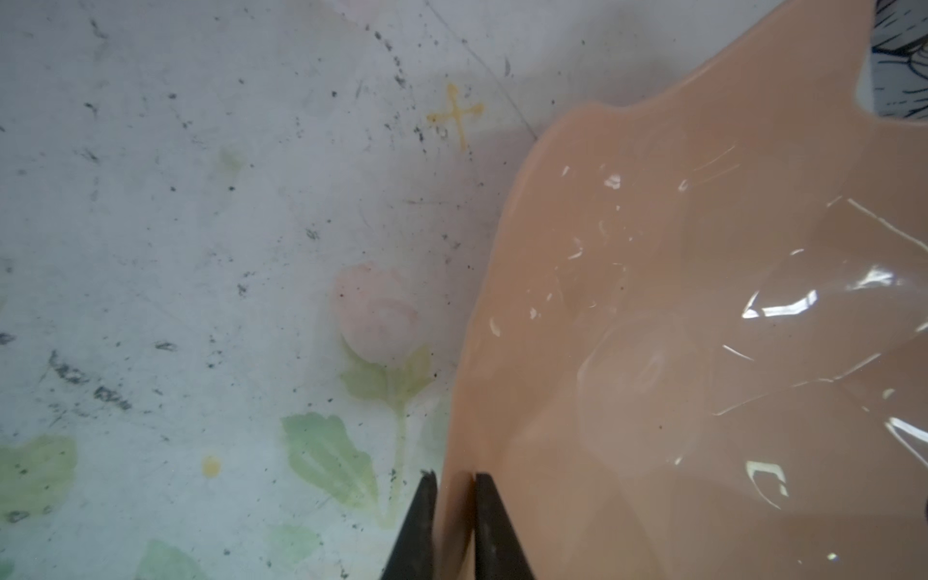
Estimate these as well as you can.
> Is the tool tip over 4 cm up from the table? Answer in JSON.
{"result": true}
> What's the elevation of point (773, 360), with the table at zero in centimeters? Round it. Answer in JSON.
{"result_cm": 3}
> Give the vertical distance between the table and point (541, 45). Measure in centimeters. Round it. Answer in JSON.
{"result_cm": 0}
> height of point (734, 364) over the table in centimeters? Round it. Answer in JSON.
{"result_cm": 2}
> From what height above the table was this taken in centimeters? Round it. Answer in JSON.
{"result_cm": 15}
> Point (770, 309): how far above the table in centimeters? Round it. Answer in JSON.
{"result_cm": 3}
